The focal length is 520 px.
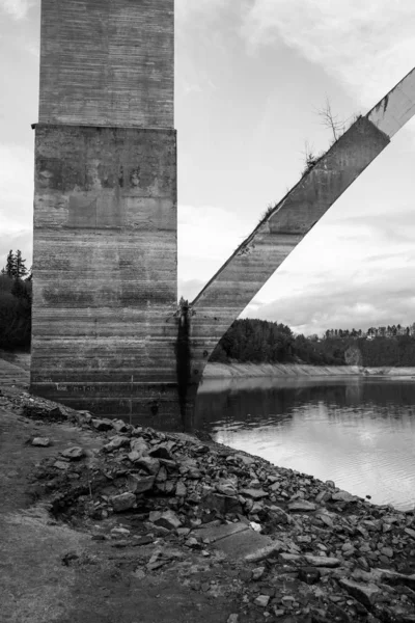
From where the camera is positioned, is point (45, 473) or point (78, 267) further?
point (78, 267)

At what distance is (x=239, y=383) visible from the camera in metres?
60.4

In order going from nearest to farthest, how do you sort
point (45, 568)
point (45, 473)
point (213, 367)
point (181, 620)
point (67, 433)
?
point (181, 620) → point (45, 568) → point (45, 473) → point (67, 433) → point (213, 367)

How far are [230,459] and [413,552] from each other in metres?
3.34

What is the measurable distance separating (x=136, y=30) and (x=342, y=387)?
47.4 metres

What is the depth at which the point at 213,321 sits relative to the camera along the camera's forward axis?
12406 millimetres

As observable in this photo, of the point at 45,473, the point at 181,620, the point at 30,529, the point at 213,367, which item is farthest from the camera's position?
the point at 213,367

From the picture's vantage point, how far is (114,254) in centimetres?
1238

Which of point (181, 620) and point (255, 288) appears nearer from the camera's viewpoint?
point (181, 620)

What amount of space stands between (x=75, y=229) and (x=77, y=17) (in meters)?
5.39

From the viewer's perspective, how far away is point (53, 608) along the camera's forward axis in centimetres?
348

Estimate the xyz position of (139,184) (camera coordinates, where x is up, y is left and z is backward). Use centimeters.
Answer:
(306, 164, -1251)

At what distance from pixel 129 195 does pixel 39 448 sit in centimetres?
710

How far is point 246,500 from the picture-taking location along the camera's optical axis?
19.4 ft

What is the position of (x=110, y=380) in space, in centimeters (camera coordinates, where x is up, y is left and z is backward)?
(-161, 227, -1215)

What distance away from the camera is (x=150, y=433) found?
8914mm

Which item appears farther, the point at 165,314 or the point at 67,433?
the point at 165,314

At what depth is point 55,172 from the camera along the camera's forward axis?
40.8 ft

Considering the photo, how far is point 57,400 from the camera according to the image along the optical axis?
39.4 ft

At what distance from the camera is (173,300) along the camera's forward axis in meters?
12.5

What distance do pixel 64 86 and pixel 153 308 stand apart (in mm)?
5877

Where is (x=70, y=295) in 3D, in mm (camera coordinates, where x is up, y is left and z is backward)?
(379, 3237, -12234)

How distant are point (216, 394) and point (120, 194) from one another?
27848 millimetres
